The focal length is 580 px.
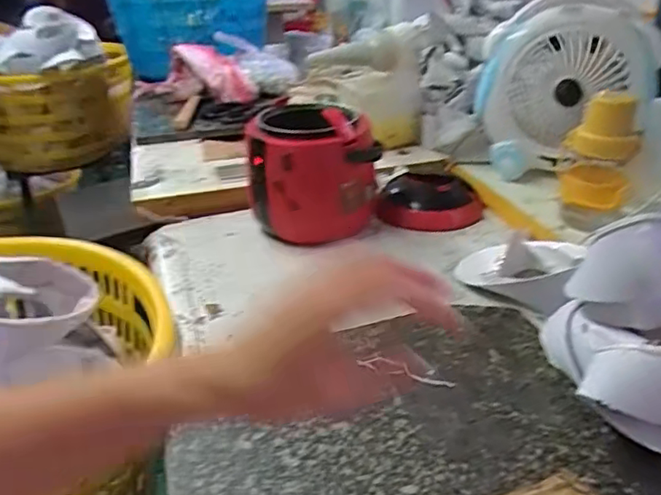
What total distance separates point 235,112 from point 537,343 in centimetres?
78.0

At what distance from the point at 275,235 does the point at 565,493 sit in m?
0.530

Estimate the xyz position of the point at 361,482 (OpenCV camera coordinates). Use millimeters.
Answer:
(25, 184, 449)

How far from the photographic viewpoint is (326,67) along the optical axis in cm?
112.4

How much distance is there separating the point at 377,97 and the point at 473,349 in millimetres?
607

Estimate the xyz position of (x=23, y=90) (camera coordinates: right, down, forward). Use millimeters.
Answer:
(-781, -400, 1470)

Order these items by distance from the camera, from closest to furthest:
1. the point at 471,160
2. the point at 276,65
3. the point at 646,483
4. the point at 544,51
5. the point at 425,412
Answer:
the point at 646,483 < the point at 425,412 < the point at 544,51 < the point at 471,160 < the point at 276,65

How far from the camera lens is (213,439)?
0.494 m

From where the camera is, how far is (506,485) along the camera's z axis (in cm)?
43.9

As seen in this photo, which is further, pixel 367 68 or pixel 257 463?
pixel 367 68

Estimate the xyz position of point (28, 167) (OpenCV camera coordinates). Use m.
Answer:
(-0.877, -0.232, 1.676)

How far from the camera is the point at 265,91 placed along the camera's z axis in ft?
4.106

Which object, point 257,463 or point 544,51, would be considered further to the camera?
point 544,51

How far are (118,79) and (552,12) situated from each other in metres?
1.203

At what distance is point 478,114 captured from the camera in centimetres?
92.3

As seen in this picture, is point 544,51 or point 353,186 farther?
point 544,51

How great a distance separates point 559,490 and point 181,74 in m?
1.091

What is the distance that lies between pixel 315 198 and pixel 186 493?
1.417 ft

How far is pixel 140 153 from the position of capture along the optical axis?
106.4 cm

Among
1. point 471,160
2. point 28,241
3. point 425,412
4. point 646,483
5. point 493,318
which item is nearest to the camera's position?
point 646,483

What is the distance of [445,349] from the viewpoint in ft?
1.901

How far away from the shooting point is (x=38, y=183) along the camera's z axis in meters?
2.095

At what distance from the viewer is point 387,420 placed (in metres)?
0.502
